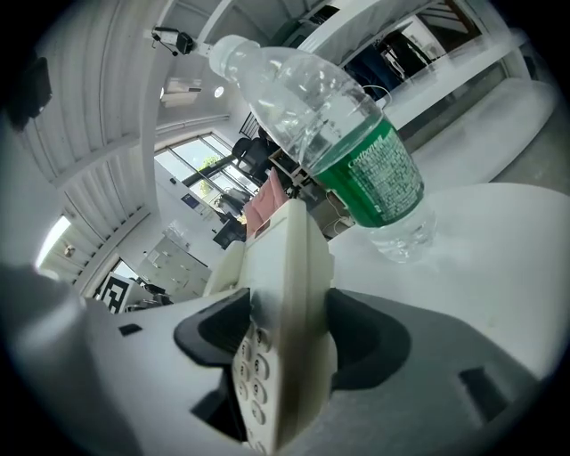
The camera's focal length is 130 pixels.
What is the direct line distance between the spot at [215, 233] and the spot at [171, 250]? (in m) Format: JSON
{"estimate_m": 1.21}
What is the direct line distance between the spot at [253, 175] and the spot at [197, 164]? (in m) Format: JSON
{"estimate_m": 3.96}
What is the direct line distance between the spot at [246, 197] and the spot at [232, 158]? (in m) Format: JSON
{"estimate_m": 2.68}
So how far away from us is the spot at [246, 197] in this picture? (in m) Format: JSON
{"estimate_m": 4.17}
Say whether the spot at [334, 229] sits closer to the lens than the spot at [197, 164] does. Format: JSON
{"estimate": true}
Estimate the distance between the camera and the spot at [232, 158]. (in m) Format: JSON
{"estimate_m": 5.46}
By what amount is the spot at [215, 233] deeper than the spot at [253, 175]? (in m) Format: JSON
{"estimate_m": 1.46}
